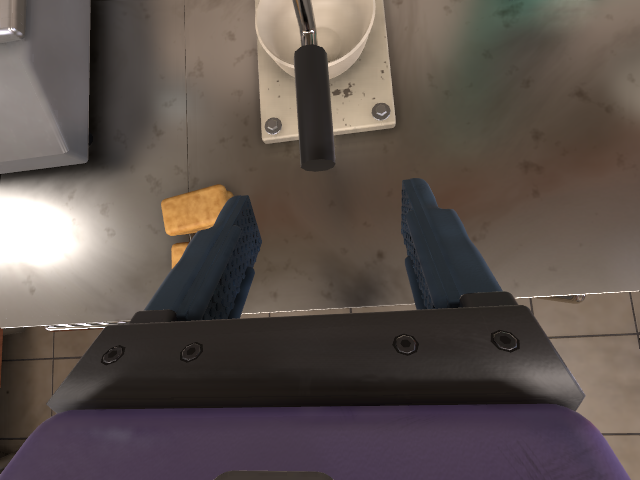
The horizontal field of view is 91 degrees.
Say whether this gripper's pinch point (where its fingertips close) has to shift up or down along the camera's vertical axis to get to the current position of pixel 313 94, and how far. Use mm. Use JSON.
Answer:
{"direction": "up", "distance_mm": 82}

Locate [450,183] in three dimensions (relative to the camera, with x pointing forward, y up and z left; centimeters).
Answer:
(31.2, 5.6, -13.0)

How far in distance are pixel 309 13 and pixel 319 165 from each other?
3.84 inches

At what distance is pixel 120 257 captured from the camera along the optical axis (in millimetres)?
351

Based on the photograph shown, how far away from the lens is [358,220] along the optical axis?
1.051 ft

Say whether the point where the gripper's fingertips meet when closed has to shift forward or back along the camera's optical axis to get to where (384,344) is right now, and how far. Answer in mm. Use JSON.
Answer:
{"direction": "back", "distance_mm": 93}

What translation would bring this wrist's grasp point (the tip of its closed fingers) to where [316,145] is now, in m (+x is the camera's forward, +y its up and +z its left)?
(0.049, 0.048, 0.006)

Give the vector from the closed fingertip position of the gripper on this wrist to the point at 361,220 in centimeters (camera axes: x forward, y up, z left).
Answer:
(16.7, 0.7, -3.9)

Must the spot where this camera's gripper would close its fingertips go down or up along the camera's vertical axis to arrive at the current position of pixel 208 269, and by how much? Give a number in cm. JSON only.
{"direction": "down", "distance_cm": 2.3}

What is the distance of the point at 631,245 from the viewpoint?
11.23 inches

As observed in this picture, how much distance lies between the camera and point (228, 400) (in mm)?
55

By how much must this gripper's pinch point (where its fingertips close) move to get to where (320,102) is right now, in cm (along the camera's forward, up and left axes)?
(5.3, 7.7, 0.3)

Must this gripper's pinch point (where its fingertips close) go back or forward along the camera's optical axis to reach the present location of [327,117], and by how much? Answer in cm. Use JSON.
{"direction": "forward", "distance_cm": 5.4}

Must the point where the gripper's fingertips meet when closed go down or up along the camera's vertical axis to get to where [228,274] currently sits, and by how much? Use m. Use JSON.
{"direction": "down", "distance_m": 0.026}

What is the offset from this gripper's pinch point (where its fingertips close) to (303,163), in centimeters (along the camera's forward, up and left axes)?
(5.3, 3.7, 1.4)

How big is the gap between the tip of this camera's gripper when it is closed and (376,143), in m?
0.202

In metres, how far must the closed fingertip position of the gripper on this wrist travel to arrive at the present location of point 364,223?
0.172

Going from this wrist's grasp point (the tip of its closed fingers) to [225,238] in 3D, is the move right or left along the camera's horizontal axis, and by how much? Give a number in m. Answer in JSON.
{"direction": "left", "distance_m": 0.039}

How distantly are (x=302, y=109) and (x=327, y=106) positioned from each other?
0.66 inches
